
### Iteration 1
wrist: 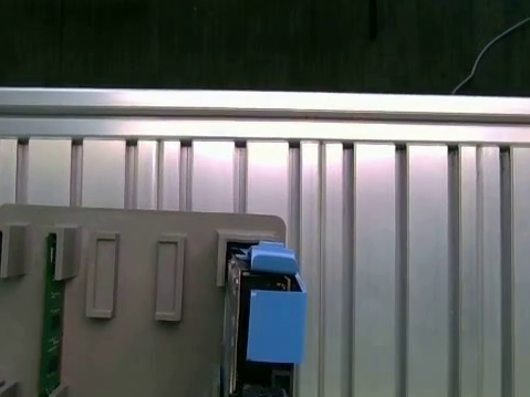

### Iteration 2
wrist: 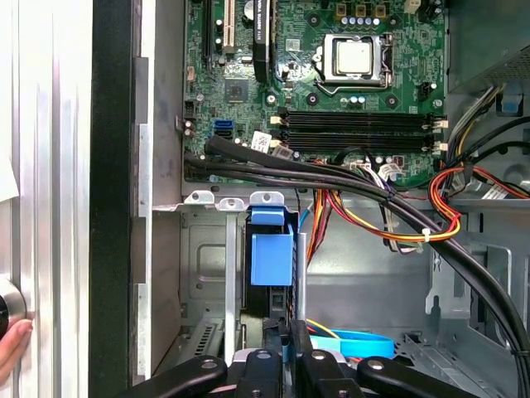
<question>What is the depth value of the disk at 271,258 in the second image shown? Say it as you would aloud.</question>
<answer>sixteen centimetres</answer>

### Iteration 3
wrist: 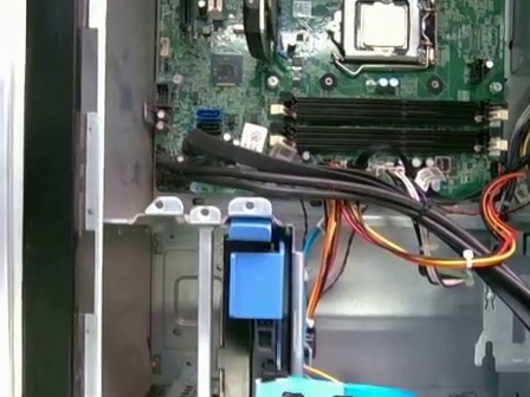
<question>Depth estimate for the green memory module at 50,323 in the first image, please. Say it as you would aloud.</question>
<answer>twenty-eight centimetres</answer>
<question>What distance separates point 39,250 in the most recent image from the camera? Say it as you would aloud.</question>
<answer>seventeen centimetres</answer>

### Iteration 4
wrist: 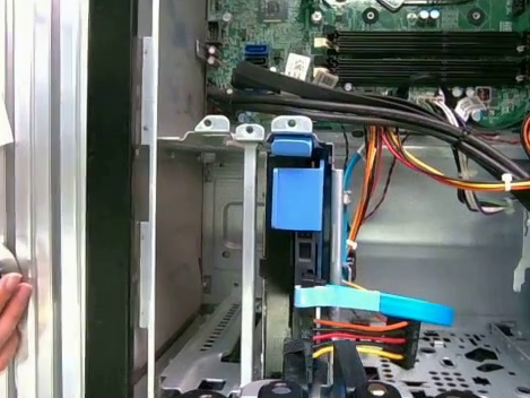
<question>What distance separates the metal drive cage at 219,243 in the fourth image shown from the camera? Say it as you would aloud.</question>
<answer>thirty-five centimetres</answer>
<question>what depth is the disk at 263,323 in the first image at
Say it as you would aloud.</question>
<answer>sixteen centimetres</answer>
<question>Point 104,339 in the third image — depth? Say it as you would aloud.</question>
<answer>twenty-four centimetres</answer>
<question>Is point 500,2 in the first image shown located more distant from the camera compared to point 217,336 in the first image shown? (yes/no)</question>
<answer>yes</answer>
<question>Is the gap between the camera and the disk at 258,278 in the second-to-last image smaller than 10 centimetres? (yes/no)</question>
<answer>no</answer>
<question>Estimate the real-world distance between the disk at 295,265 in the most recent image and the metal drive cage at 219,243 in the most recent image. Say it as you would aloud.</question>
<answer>sixteen centimetres</answer>
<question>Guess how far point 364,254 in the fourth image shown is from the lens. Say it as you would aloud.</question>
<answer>thirty-four centimetres</answer>
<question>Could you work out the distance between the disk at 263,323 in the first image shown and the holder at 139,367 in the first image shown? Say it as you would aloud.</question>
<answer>eighteen centimetres</answer>
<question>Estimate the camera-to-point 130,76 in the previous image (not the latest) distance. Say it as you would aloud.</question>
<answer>twenty-nine centimetres</answer>
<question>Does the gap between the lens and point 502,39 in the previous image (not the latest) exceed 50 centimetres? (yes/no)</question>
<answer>no</answer>
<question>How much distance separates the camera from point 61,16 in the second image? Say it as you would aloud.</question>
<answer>thirty-two centimetres</answer>
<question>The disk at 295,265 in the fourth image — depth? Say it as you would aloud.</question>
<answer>twenty centimetres</answer>
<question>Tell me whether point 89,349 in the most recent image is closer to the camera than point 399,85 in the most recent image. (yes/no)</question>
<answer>yes</answer>
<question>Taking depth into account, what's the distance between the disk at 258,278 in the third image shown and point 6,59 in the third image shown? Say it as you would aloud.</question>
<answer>twenty-nine centimetres</answer>
